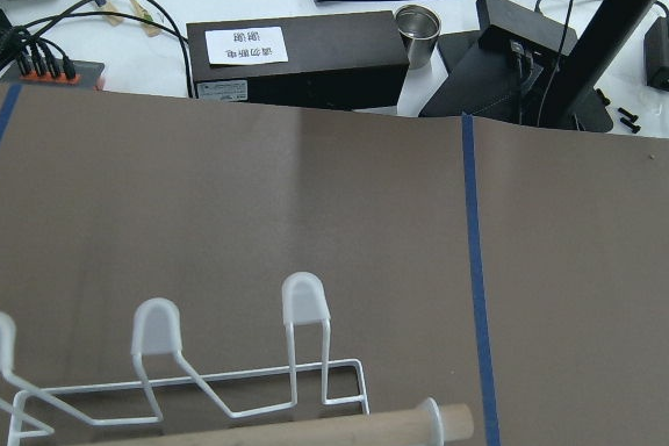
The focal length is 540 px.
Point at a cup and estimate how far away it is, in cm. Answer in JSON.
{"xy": [418, 23], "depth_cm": 60.9}
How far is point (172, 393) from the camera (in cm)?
36.4
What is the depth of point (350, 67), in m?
0.556
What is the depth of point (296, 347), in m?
0.389
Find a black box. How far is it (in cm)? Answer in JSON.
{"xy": [349, 63], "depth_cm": 55.9}
